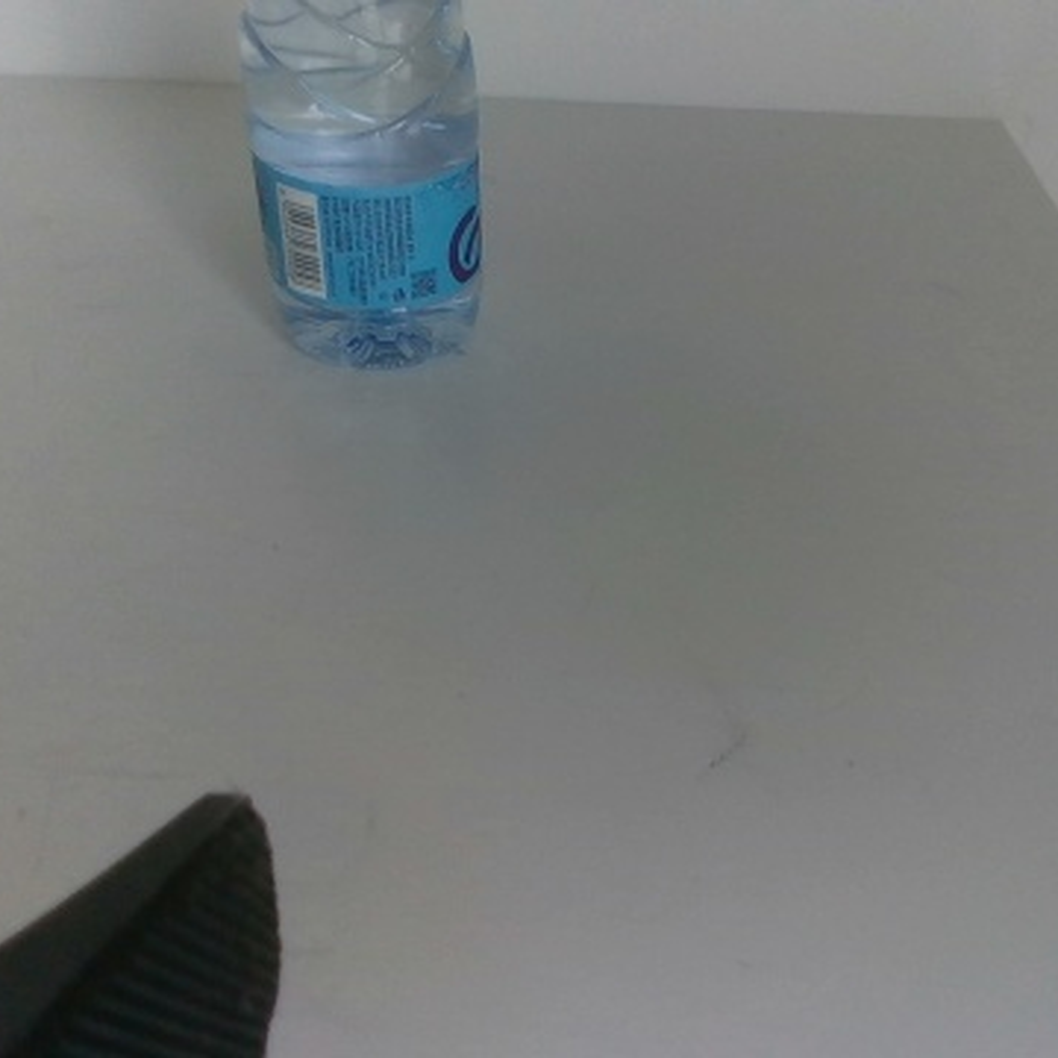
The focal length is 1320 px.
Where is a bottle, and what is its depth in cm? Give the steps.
Location: (357, 63)
Opposite edges: (257, 185), (477, 179)
Span in the image = sqrt((477 - 257)**2 + (185 - 179)**2) = 220 px
Physical span ~ 6.5 cm
Depth = focal length * physical span / span in the image = 1320 * 6.5 / 220 = 39.0 cm
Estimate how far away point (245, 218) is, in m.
0.50
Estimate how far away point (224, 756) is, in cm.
29.0
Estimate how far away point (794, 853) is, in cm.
27.7
